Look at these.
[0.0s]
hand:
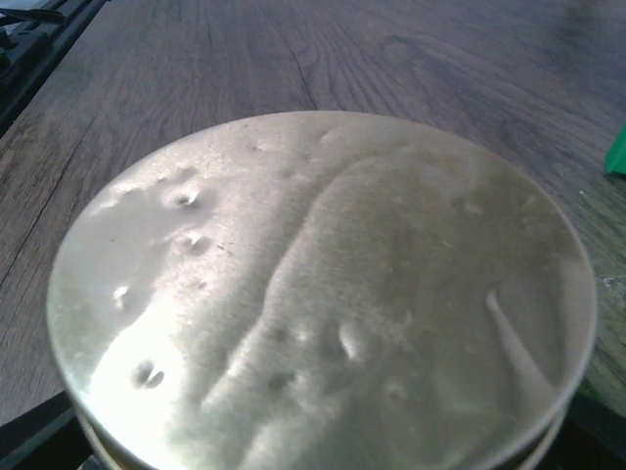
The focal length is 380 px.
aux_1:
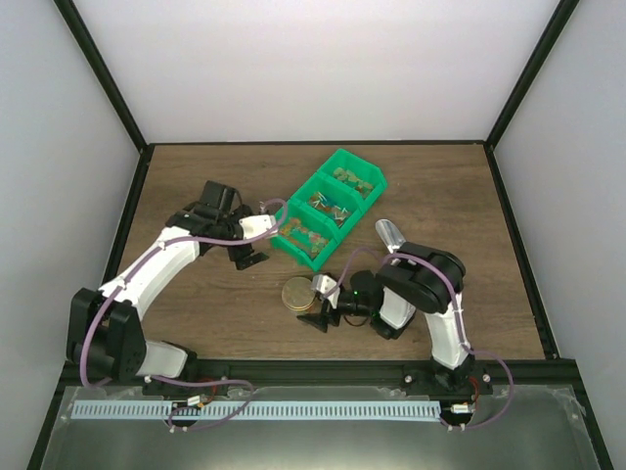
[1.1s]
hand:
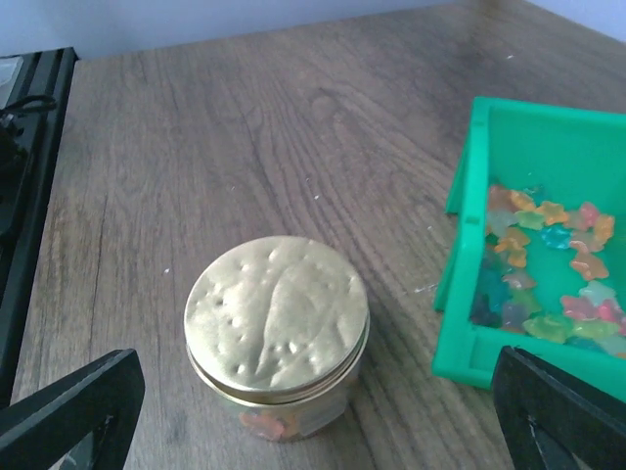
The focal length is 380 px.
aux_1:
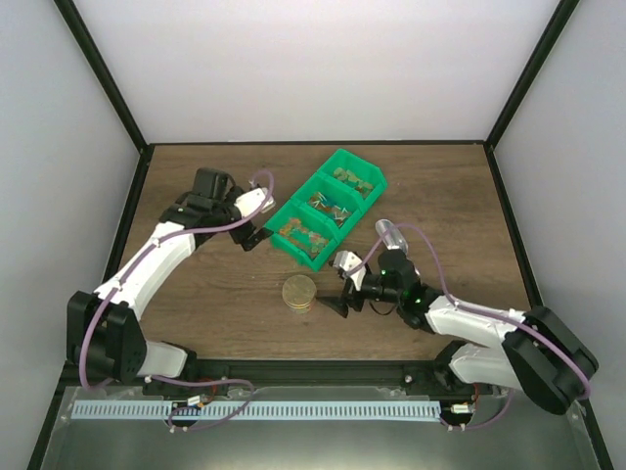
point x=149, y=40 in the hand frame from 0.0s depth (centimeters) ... 34.1
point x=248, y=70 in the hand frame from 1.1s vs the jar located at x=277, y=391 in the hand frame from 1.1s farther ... point x=248, y=70 in the hand frame from 1.1s
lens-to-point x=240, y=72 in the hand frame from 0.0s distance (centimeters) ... 28.3
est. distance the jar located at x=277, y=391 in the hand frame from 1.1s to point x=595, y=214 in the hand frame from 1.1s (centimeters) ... 26.2
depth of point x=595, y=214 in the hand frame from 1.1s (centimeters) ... 27.1
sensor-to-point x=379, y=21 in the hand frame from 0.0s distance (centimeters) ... 37.8
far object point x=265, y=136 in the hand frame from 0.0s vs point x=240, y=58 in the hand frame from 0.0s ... point x=240, y=58 in the hand frame from 0.0s
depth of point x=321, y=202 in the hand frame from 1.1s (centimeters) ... 31.1
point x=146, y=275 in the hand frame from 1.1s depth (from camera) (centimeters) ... 26.7
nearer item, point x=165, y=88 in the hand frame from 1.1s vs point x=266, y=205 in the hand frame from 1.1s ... point x=266, y=205 in the hand frame from 1.1s
